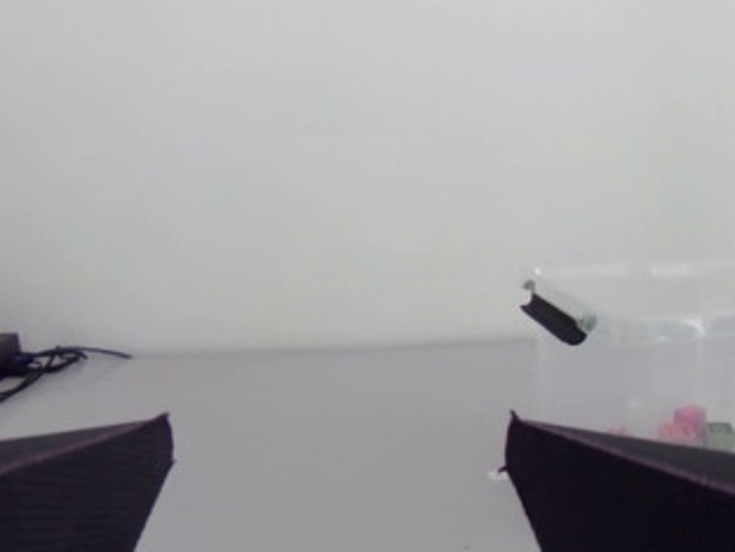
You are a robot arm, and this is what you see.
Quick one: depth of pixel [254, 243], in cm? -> Around 76.9 centimeters.
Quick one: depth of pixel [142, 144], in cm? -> Around 72.8 centimeters.
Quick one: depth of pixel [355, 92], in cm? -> Around 73.6 centimeters.
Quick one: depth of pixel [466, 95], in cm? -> Around 74.6 centimeters.
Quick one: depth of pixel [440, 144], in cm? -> Around 75.9 centimeters.
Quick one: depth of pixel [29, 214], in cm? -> Around 73.2 centimeters.
